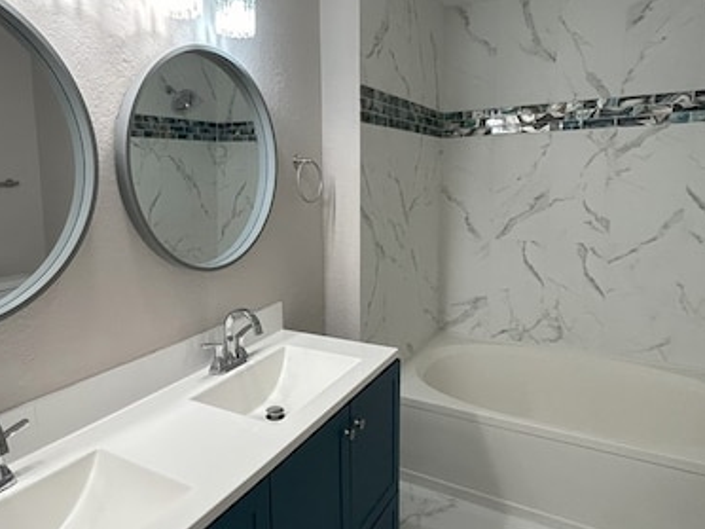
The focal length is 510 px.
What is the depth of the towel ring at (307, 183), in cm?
196.9
